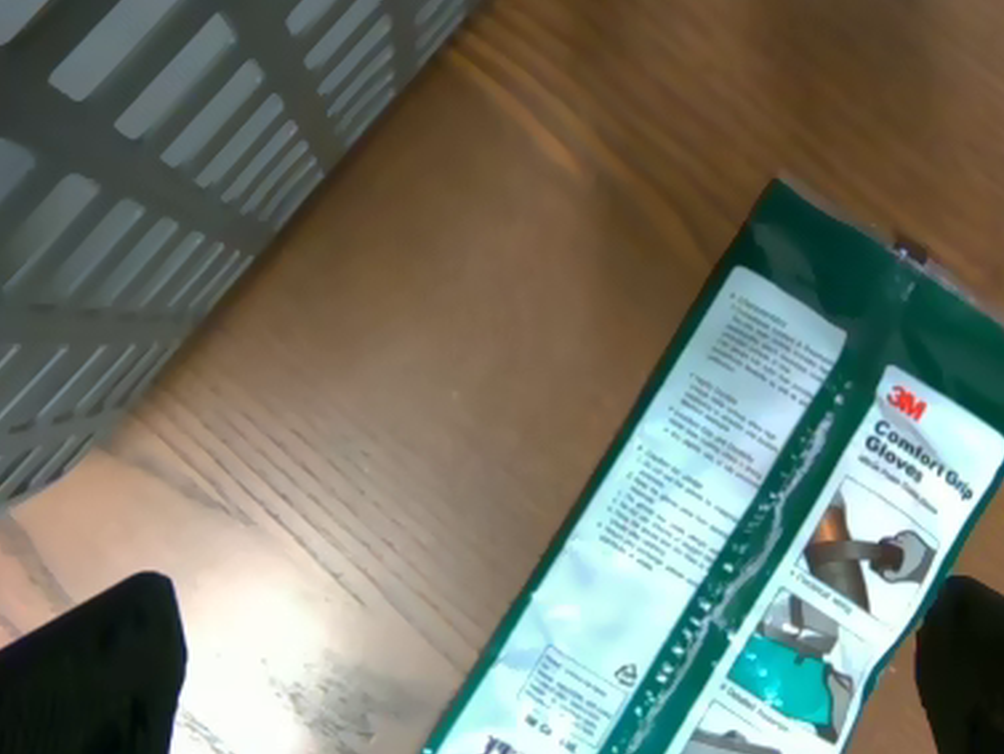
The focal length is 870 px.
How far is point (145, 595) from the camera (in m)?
0.088
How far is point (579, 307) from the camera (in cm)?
34.2
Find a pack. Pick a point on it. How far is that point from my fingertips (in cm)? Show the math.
Where the fingertips would meet: at (537, 625), depth ≈ 9.5 cm
Pack: at (707, 624), depth ≈ 31.9 cm
Ahead = object depth - fingertip depth = 31.9 - 9.5 = 22.4 cm
Right of the fingertips ≈ 6.0 cm
Down from the fingertips ≈ 7.9 cm
Total distance = √(ahead² + right² + down²) = √(22.4² + 6.0² + 7.9²) = 24.5 cm
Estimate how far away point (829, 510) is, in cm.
32.7
